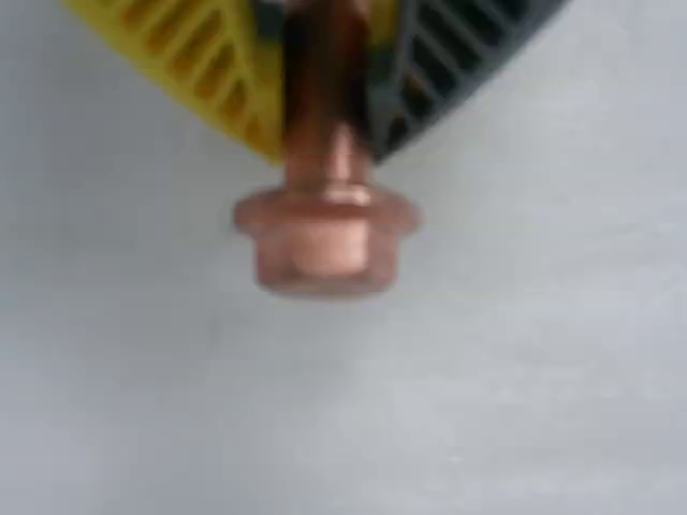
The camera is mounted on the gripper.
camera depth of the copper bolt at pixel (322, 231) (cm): 8.6
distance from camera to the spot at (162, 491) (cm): 16.0
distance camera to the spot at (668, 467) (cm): 13.7
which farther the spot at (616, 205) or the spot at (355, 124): spot at (616, 205)
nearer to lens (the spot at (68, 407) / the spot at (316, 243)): spot at (316, 243)
